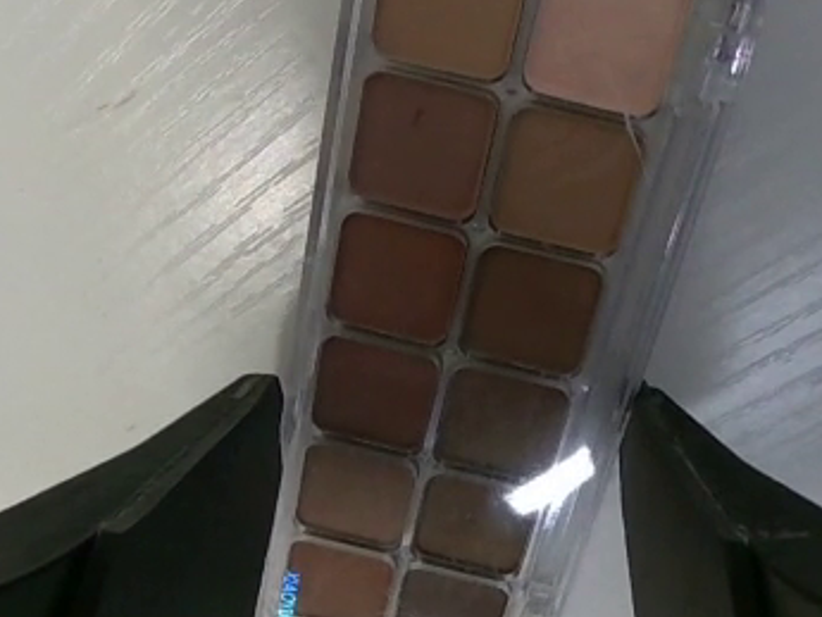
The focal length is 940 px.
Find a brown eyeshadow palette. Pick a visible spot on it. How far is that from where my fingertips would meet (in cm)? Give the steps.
Where the fingertips would meet: pixel (445, 404), depth: about 14.9 cm
Brown eyeshadow palette: pixel (534, 82), depth: about 12.5 cm
Forward = object depth - fingertip depth = 12.5 - 14.9 = -2.4 cm
Right of the fingertips: about 1.3 cm
Down from the fingertips: about -4.6 cm
Total distance = sqrt(forward^2 + right^2 + down^2) = sqrt((-2.4)^2 + 1.3^2 + (-4.6)^2) = 5.3 cm
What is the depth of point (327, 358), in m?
0.144
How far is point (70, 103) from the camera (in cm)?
13.7
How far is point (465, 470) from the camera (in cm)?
15.0
